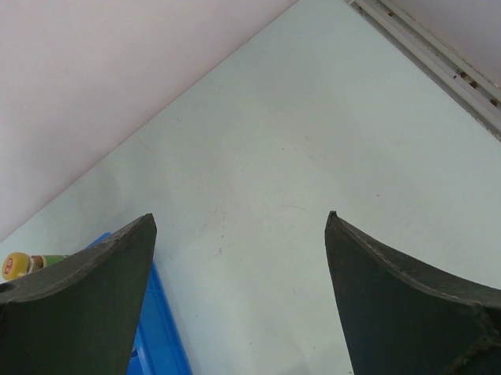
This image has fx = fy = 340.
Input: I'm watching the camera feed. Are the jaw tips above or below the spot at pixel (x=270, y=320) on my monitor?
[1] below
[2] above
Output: [2] above
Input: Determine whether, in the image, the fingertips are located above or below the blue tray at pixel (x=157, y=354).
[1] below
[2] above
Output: [2] above
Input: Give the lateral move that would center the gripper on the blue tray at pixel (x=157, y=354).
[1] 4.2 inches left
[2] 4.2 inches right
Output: [1] 4.2 inches left
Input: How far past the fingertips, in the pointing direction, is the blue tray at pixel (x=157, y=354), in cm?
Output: 2.2 centimeters.
